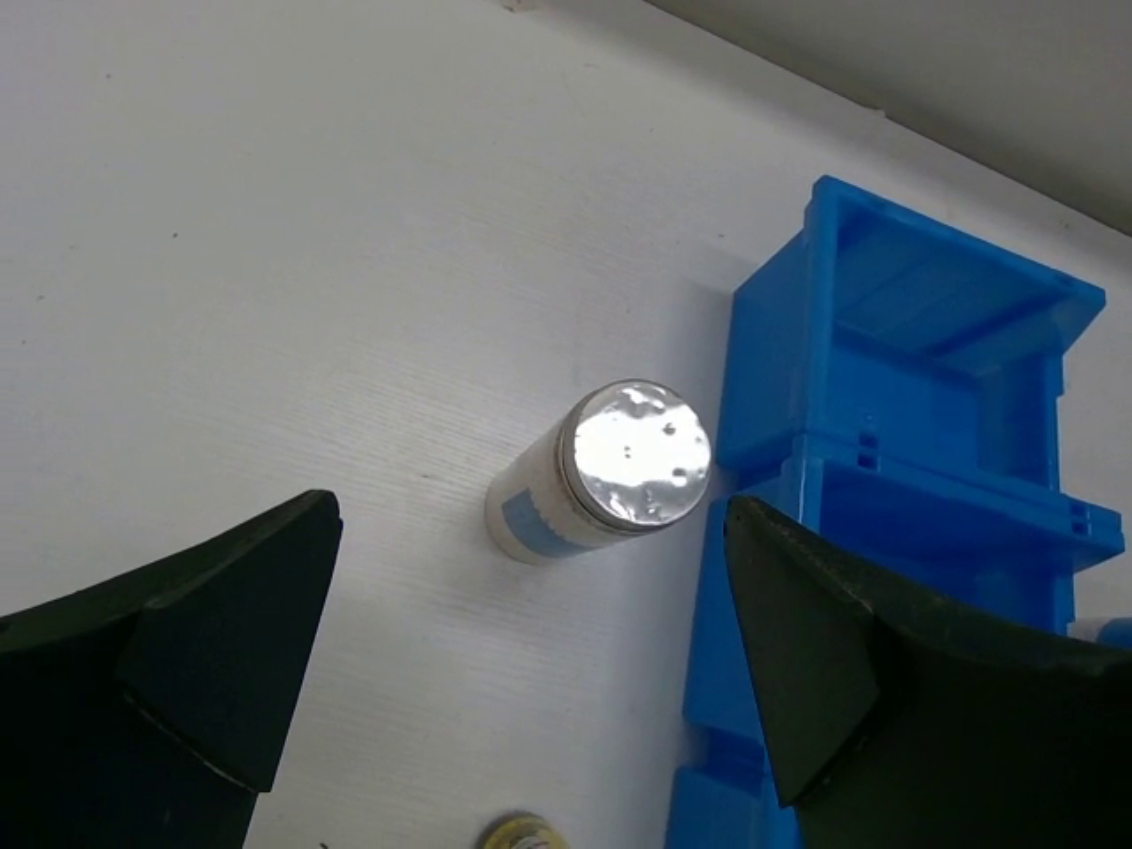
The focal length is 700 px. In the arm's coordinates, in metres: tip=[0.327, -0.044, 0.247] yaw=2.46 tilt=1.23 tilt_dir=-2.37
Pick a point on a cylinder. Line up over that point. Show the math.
Cylinder: at (623, 467)
Where the gripper would land: (398, 597)
Gap right in the image ≈ 0.061 m
Gap up in the image ≈ 0.037 m
Image right, in the arm's axes = (cos(yaw), sin(yaw)) = (cos(2.46), sin(2.46)) = (-0.777, 0.630)
Image up, in the arm's axes = (-sin(yaw), cos(yaw)) = (-0.630, -0.777)
Move = gap right × image right + gap up × image up = 0.061 × (-0.777, 0.630) + 0.037 × (-0.630, -0.777) = (-0.071, 0.010) m
New position = tip + move = (0.327, -0.044) + (-0.071, 0.010) = (0.256, -0.034) m
Length of the move = √((-0.071)² + 0.010²) = 0.072 m
Already lined up (within 0.02 m)? 0.072 ≥ 0.02, so no
